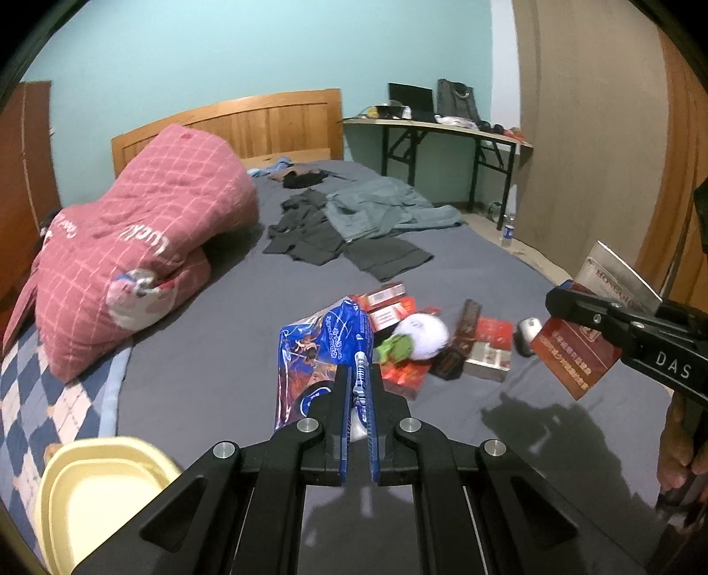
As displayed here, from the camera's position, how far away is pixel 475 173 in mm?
2257

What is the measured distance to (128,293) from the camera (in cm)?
33.5

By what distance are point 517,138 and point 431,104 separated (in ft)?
2.374

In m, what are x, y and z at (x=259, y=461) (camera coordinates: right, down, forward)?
(-0.027, 0.043, 0.064)

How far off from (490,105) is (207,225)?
107.95 inches

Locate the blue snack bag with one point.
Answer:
(325, 354)

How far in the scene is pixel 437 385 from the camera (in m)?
0.282

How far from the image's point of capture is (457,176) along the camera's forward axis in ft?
7.385

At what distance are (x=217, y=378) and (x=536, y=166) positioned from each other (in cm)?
236.9

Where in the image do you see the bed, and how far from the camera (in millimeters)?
(199, 354), 373 millimeters

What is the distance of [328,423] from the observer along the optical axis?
0.262 feet

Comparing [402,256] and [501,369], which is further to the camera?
[402,256]

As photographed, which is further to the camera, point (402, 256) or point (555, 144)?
point (555, 144)

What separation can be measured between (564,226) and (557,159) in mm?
508

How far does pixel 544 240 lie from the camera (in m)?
1.756

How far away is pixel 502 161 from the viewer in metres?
1.925

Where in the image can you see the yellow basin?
[102,491]

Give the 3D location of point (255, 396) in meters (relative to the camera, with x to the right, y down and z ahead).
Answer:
(-0.129, 0.116, 0.321)

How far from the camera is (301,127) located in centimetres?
149.0

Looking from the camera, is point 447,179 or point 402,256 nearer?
point 402,256
